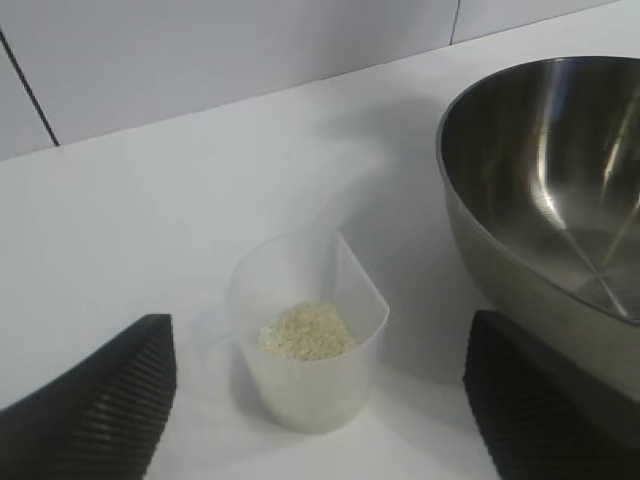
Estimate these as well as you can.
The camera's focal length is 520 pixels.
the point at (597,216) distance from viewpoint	33.0 centimeters.
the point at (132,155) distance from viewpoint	42.2 centimeters.
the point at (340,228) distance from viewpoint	34.5 centimeters.
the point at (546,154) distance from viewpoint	33.8 centimeters.
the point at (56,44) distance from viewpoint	37.9 centimeters.
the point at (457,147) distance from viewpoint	28.9 centimeters.
